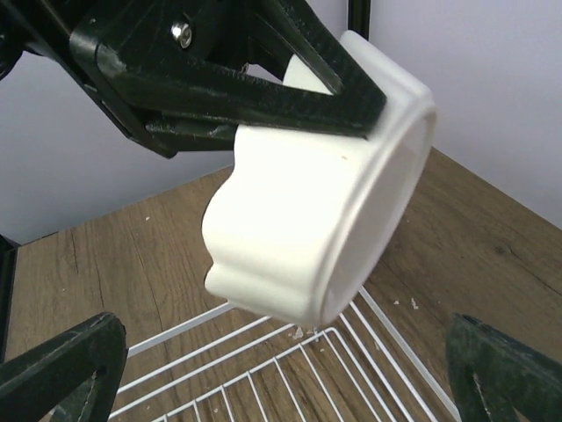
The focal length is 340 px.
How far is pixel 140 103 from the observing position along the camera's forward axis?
0.105m

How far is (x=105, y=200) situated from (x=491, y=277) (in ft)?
2.076

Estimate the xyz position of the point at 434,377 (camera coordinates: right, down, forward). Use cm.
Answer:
(15.6, 16.8, 34.3)

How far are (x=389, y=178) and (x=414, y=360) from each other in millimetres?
294

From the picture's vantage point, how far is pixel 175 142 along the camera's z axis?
0.132 metres

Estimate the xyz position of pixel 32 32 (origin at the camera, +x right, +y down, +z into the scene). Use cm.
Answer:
(-7.2, -5.2, 9.9)

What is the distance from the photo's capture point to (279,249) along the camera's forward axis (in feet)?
0.382

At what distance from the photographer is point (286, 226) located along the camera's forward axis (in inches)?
4.49

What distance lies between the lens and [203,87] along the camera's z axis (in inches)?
3.83

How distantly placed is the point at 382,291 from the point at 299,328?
0.112 metres

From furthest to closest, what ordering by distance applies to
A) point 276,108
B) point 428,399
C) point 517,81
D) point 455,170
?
point 455,170
point 517,81
point 428,399
point 276,108

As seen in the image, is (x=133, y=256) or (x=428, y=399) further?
(x=133, y=256)

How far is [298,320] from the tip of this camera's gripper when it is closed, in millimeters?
43

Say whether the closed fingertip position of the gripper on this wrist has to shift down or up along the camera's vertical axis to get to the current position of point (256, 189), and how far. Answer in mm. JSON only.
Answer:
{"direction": "up", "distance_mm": 42}

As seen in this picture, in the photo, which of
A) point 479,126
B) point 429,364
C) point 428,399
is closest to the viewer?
point 428,399

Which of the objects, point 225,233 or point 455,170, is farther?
point 455,170

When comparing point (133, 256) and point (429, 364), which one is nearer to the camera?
point (429, 364)

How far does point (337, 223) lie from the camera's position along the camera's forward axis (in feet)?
0.364

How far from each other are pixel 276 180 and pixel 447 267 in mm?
391

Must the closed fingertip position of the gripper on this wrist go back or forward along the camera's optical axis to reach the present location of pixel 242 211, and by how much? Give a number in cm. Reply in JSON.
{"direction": "forward", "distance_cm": 2.1}

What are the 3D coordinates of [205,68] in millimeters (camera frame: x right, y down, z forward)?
(-21, -41, 98)

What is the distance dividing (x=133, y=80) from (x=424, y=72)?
57.6 cm

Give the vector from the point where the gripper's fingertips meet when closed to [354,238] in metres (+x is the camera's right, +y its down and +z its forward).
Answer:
(0.026, -0.024, 0.033)

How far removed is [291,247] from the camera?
11.5cm

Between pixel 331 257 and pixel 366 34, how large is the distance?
0.645 m

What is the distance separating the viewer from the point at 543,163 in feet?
1.445

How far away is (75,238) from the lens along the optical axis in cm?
54.7
